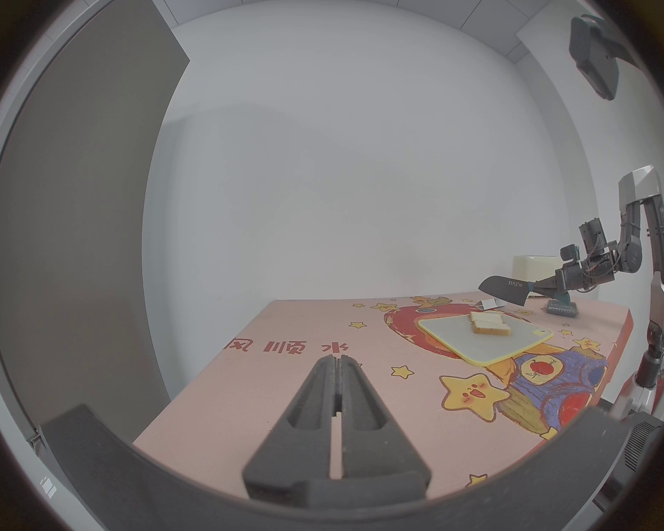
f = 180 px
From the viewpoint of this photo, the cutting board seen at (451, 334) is 30.1 centimeters away.
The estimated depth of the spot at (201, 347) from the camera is 58.6 centimeters.
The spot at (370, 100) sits 59.8 centimeters from the camera.
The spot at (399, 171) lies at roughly 62.3 centimeters from the camera.
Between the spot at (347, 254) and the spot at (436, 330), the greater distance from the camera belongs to the spot at (347, 254).
